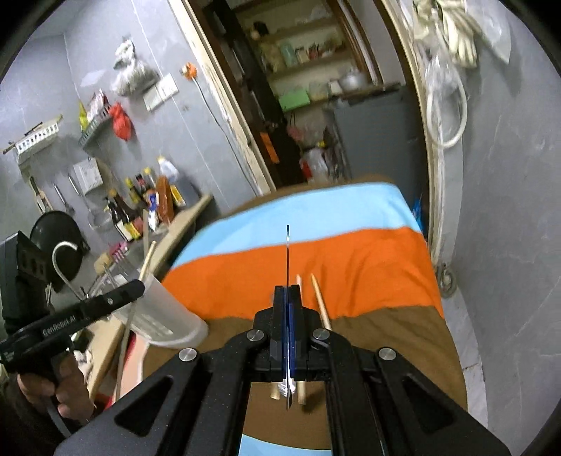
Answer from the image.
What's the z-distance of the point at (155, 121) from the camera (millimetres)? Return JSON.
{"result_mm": 688}
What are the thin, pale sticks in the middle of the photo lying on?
the striped tabletop
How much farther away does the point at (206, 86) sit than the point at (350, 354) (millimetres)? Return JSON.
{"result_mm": 534}
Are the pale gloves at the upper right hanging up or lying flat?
hanging up
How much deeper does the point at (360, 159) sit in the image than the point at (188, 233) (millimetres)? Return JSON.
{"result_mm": 275}
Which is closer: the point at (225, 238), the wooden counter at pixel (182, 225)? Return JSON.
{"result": "point at (225, 238)"}
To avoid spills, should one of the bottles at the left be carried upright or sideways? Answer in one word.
Upright
